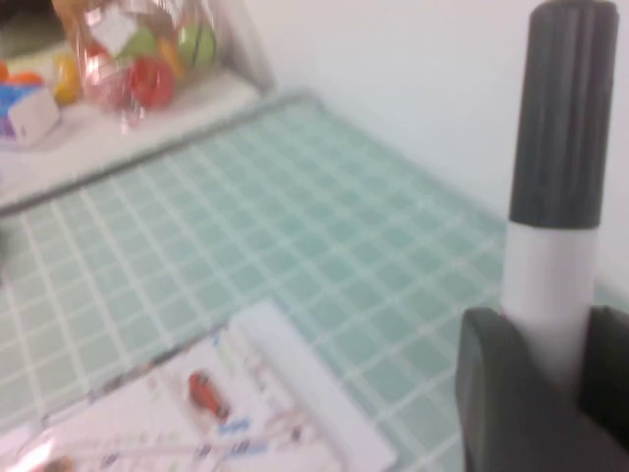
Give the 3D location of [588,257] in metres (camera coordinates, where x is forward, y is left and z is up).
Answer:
(0.100, -0.047, -0.002)

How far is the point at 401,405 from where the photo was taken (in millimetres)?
465

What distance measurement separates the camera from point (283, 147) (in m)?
0.81

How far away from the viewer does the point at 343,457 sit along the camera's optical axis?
434mm

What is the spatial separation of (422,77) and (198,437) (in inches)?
16.88

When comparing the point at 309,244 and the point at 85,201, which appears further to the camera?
the point at 85,201

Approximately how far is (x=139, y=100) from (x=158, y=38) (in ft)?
0.39

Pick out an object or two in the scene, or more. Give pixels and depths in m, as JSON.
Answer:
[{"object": "pen", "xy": [554, 186], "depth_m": 0.098}]

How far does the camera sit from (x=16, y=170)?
2.937 feet

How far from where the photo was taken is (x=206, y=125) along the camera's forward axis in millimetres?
883

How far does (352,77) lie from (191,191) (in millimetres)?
257

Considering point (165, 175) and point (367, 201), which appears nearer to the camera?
point (367, 201)

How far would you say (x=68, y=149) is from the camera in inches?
36.48

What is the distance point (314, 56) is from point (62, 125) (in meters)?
0.45

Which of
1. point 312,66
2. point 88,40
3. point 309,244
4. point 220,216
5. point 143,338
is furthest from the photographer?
point 88,40

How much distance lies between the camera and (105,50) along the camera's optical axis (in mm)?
984

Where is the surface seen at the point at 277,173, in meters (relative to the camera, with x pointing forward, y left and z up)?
(0.758, 0.037, 0.088)

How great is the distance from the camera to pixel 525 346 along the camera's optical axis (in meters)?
0.10
